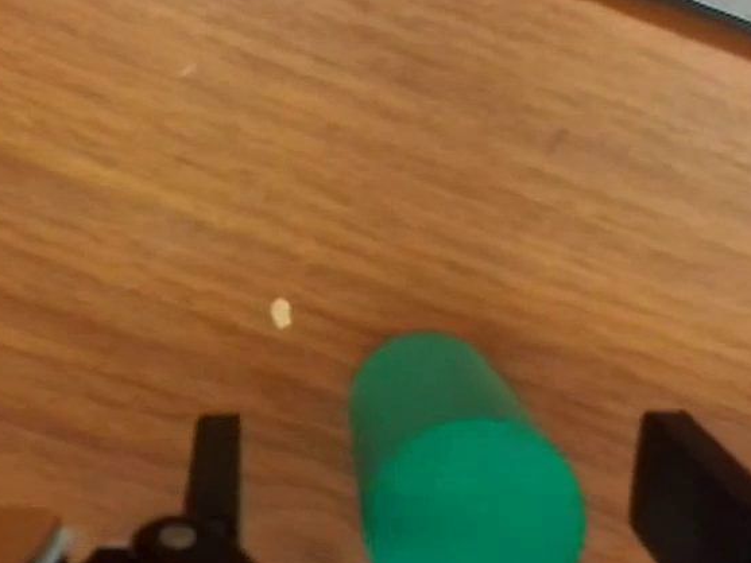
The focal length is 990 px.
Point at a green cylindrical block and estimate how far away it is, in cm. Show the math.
Position in the image: (472, 497)
Endpoints: (368, 546), (529, 421)
Apparent size = sqrt((529 - 368)**2 + (546 - 421)**2) = 204 px
Physical size ~ 2.8 cm
Distance from the camera = focal length * physical size / apparent size = 990 * 2.8 / 204 = 13.6 cm
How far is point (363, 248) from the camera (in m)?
0.19
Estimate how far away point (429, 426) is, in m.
0.13
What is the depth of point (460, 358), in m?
0.17
